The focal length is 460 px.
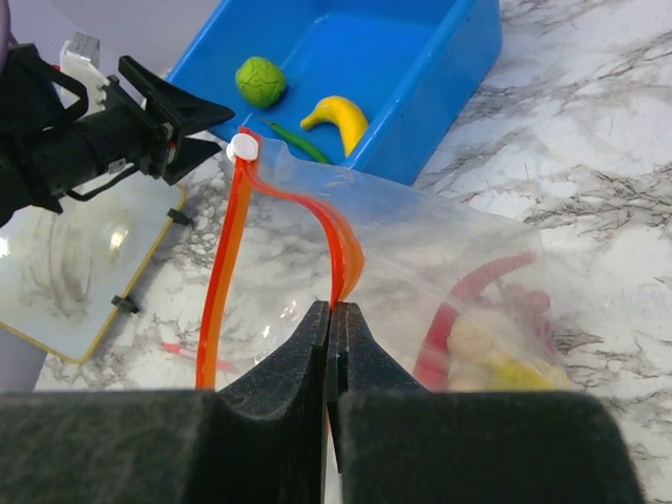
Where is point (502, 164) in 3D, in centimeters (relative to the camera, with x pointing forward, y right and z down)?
(45.6, 17.0, -8.9)

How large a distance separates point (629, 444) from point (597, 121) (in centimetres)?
28.6

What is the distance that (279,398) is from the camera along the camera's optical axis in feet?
0.243

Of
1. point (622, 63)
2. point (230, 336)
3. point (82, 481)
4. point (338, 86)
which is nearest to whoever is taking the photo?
point (82, 481)

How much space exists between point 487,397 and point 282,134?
62.3cm

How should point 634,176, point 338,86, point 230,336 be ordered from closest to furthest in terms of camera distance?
point 634,176 < point 230,336 < point 338,86

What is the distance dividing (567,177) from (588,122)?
0.062 m

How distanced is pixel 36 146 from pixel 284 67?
0.412 m

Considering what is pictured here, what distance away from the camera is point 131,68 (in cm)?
46.3

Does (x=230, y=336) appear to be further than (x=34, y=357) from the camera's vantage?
No

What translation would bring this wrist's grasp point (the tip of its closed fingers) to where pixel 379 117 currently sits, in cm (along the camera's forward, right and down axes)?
(24.7, 3.8, -13.7)

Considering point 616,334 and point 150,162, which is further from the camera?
point 150,162

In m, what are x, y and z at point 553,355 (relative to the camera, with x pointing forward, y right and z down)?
(0.363, 0.178, 0.085)

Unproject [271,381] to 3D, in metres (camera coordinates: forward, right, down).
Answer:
(0.083, -0.012, 0.024)

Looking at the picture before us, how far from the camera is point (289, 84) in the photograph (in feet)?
2.266

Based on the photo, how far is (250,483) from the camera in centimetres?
4.6

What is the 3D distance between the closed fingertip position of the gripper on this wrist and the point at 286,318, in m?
0.383

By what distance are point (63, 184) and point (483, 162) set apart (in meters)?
0.407

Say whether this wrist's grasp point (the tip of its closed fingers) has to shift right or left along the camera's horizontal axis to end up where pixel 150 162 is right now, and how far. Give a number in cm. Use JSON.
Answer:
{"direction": "left", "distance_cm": 19.8}

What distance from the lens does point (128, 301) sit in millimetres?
662

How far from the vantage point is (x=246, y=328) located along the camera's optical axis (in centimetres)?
55.2

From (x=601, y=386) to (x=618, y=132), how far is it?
0.758 ft

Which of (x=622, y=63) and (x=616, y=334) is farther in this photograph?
(x=622, y=63)

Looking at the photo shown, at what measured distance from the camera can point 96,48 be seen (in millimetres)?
489

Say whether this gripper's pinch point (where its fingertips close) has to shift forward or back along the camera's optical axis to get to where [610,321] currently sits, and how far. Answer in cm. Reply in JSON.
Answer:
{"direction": "forward", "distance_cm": 20.2}

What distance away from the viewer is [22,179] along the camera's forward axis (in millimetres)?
394

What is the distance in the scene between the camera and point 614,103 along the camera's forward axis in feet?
1.369
